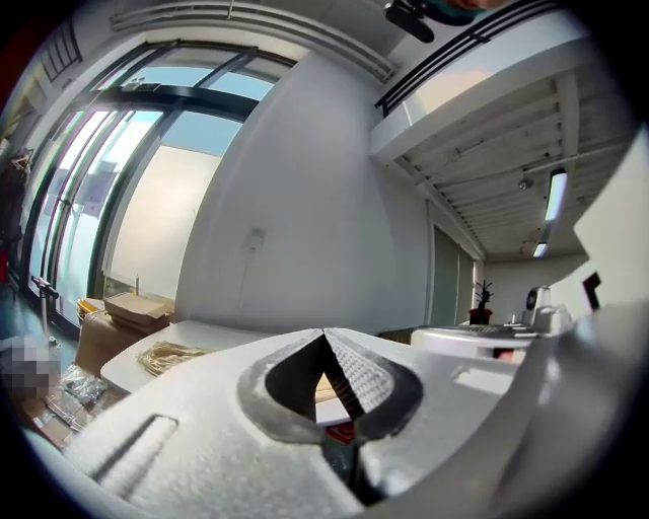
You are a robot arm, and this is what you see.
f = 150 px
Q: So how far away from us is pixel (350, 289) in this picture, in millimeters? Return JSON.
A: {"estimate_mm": 1108}
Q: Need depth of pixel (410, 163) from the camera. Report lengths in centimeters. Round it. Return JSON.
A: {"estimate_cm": 158}
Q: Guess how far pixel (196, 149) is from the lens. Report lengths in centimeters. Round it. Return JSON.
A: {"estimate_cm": 94}
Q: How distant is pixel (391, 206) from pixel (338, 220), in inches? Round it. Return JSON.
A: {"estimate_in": 28}
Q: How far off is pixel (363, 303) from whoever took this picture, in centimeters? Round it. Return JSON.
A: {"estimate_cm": 115}
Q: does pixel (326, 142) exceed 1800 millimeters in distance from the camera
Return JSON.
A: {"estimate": false}
